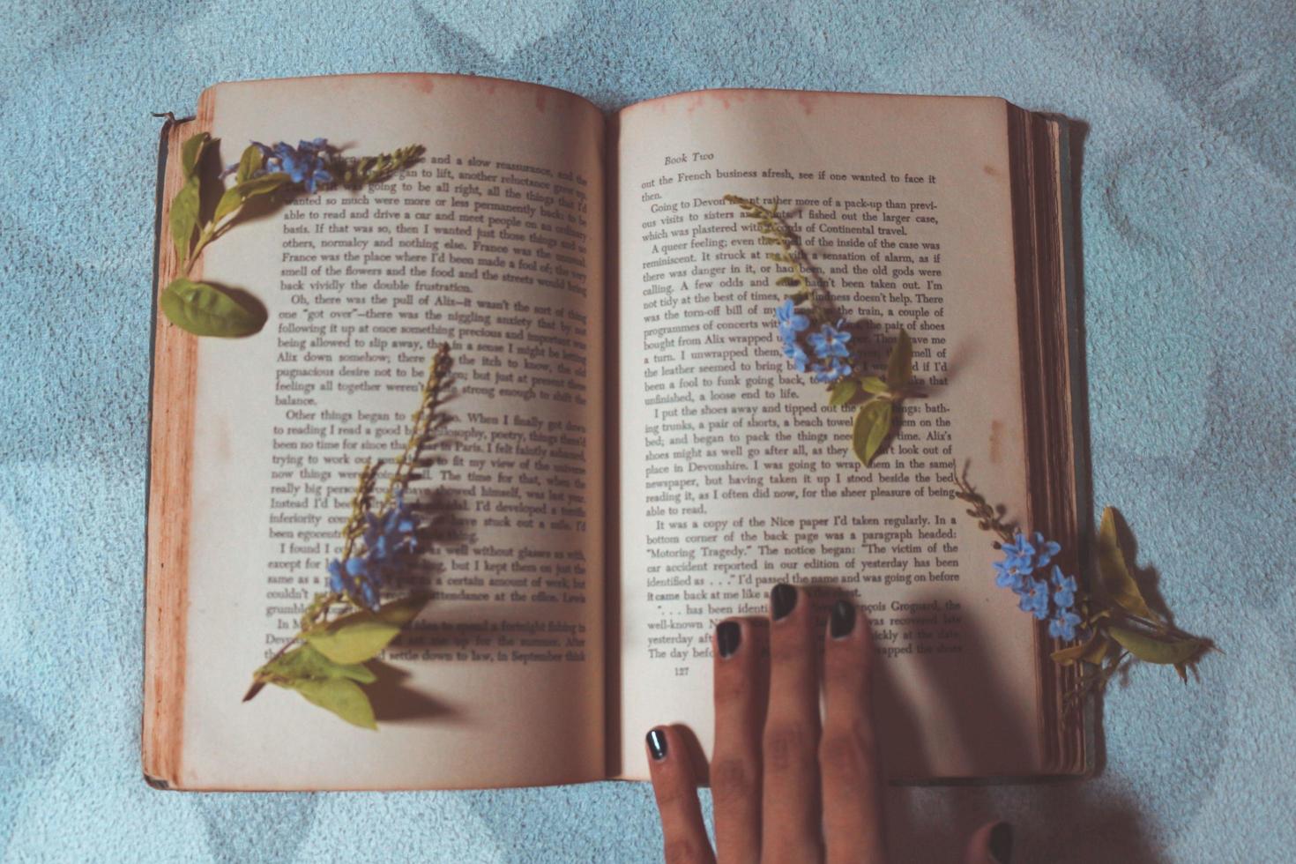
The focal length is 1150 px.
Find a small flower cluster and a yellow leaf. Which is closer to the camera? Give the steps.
Small flower cluster: at (375, 554), depth ≈ 31.5 cm
Yellow leaf: at (1119, 571), depth ≈ 34.9 cm
Depths: 31.5 < 34.9
Closer: small flower cluster
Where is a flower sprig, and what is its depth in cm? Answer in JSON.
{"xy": [363, 580], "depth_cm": 31.4}
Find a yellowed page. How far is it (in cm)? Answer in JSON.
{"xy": [356, 402], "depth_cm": 32.8}
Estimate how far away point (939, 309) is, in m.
0.347
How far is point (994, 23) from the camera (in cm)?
37.7
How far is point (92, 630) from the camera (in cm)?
35.0
